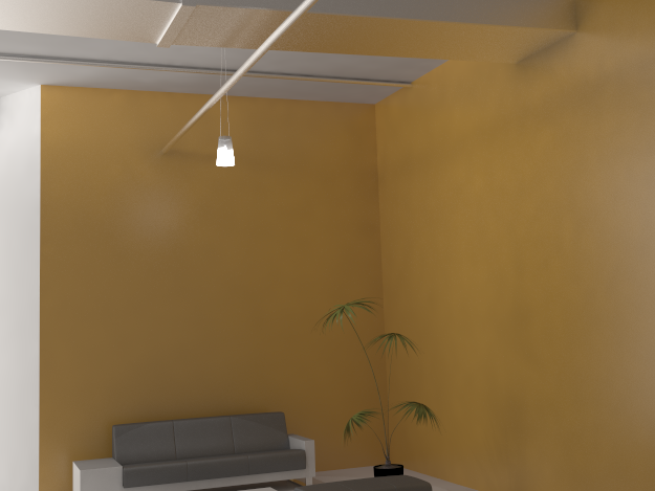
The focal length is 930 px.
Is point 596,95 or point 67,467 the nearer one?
point 596,95

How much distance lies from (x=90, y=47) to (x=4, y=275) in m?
3.06

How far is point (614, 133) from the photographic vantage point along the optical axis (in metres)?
7.25

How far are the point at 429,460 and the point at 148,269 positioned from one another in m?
3.82

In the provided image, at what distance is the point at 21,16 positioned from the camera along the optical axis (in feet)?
22.2

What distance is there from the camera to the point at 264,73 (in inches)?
401

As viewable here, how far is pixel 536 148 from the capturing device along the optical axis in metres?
8.32

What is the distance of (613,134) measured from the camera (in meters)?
7.26

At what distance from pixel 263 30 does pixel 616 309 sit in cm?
355

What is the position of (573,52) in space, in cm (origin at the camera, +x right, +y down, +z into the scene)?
(210, -164, 775)

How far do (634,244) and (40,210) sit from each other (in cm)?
641

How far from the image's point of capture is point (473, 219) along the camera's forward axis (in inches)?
371

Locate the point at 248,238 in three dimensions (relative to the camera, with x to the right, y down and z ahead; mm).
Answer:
(-928, -90, 11102)

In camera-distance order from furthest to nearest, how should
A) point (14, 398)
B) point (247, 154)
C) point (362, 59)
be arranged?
point (247, 154) → point (14, 398) → point (362, 59)

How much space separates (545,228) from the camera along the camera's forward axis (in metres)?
8.19

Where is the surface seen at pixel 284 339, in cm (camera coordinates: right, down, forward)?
(-50, 112, 1114)

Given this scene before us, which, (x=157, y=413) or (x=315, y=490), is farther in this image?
(x=157, y=413)

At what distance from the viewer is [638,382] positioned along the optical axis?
7.03 meters

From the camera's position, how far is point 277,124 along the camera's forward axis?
11.4 meters

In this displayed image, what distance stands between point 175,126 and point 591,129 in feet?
17.1

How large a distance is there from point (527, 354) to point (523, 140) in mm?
1973

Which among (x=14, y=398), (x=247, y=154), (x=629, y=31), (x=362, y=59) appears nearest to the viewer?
(x=629, y=31)

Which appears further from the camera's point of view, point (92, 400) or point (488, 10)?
point (92, 400)
